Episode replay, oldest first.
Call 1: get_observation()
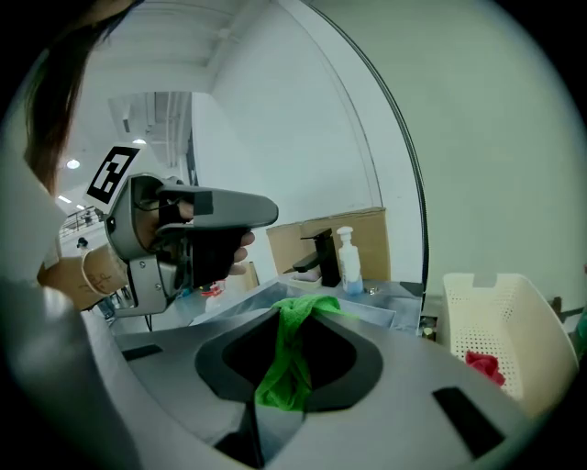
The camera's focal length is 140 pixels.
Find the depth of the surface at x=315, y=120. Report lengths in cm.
41.7 cm

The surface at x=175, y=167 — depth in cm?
427.2 cm

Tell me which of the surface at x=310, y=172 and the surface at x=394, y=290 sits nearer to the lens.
The surface at x=394, y=290

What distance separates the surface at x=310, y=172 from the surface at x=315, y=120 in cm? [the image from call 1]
20.2 cm

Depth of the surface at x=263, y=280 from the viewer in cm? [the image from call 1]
102.3 cm

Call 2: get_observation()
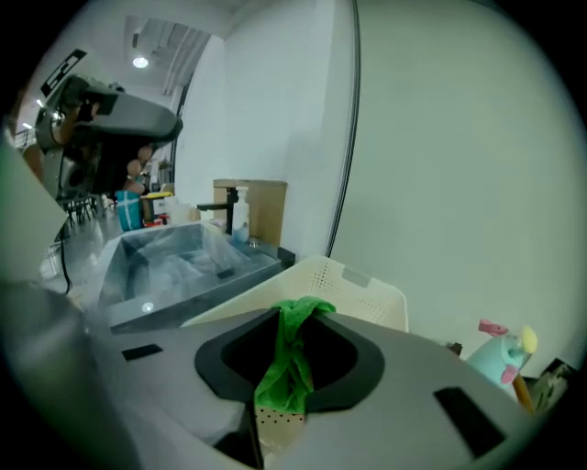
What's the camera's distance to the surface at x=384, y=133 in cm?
37.2 cm

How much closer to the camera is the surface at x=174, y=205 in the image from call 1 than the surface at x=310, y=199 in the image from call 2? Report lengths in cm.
29.1 cm

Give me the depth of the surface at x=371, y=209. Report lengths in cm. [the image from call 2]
46.4 cm

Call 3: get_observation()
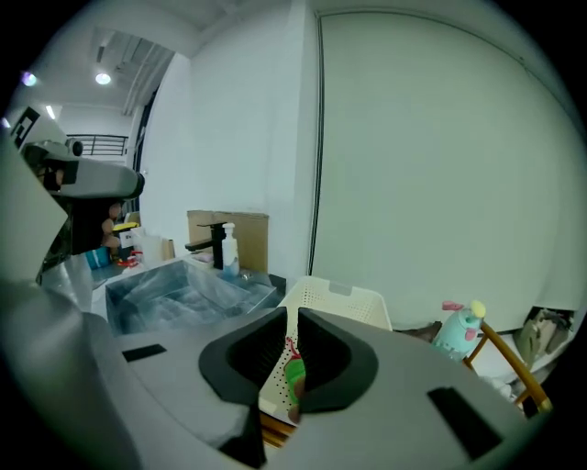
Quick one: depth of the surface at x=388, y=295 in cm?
54.3 cm

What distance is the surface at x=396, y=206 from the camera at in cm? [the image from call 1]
30.7 cm

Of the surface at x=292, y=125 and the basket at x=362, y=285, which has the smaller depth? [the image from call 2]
The basket at x=362, y=285

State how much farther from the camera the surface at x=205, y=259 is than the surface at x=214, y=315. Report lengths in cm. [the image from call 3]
8.6 cm

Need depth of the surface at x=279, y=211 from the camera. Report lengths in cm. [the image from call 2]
44.0 cm

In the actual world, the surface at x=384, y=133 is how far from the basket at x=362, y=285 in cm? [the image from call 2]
51.9 cm

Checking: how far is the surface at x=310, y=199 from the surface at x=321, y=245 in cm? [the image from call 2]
22.7 cm

